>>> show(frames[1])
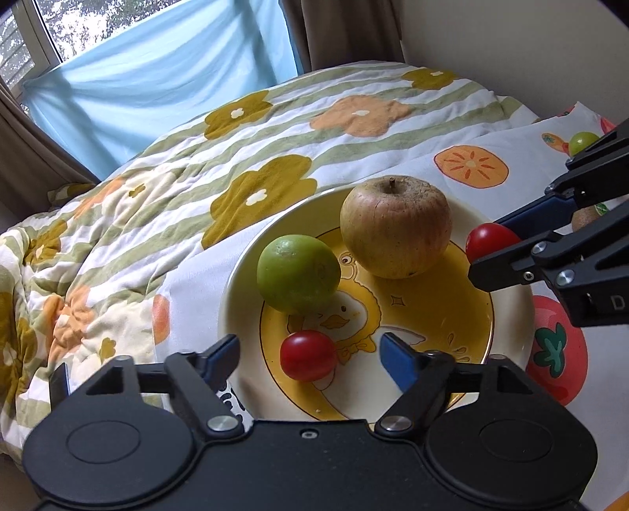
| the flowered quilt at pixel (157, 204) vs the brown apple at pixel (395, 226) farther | The flowered quilt |
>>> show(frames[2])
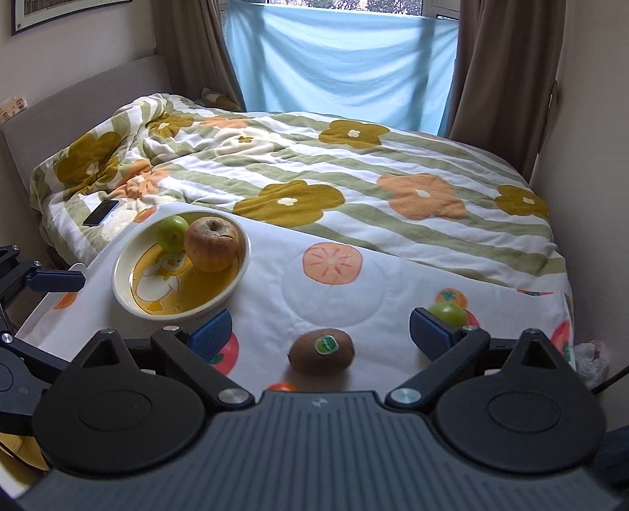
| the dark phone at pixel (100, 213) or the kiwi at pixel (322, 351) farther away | The dark phone |
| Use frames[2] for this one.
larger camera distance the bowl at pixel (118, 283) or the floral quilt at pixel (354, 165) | The floral quilt |
